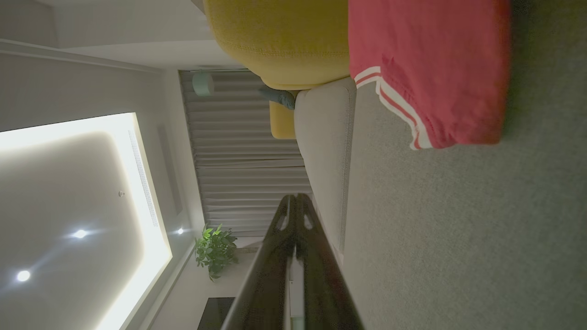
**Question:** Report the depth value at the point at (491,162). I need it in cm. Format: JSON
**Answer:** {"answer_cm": 12.8}

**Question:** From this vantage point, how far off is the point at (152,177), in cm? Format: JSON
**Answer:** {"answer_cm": 317.2}

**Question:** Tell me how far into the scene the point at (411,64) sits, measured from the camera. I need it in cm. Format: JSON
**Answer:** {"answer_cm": 13.6}

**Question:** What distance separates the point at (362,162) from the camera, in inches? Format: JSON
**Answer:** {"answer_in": 12.9}

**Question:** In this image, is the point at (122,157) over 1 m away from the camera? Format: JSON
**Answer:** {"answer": true}

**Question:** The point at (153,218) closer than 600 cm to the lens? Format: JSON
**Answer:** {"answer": true}

